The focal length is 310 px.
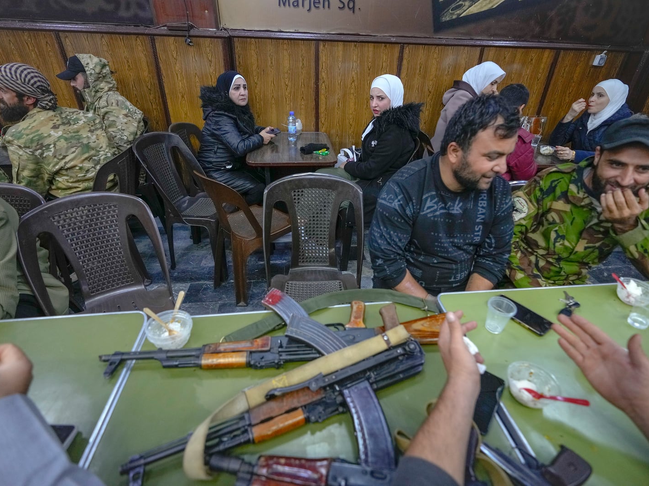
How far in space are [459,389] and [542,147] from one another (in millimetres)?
3884

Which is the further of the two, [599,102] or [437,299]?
[599,102]

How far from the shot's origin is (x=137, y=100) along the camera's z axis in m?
4.24

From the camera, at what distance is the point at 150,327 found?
48.7 inches

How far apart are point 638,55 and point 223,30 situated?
5875mm

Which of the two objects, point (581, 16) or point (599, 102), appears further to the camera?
point (581, 16)

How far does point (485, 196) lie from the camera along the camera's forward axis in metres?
1.71

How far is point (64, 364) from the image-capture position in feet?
3.75

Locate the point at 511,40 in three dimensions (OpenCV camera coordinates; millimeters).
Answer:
(2644, -2855, 4239)

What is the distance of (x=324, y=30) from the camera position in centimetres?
403

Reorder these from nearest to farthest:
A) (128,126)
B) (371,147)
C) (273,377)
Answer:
(273,377), (371,147), (128,126)

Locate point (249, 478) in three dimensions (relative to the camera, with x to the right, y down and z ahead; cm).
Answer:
(-19, 62, 81)

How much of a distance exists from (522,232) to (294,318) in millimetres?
1709

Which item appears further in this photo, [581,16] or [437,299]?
[581,16]

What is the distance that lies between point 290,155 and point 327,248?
1.61 metres

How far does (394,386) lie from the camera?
3.53 feet

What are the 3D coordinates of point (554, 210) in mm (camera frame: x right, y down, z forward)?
(1457, -208, 1894)

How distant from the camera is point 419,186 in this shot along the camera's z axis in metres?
1.72

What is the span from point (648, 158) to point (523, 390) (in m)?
1.40

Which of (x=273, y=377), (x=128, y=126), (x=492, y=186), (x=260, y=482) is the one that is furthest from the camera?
(x=128, y=126)

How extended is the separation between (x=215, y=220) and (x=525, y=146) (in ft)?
9.63

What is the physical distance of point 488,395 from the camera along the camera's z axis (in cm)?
100

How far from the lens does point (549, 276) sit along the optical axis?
200cm
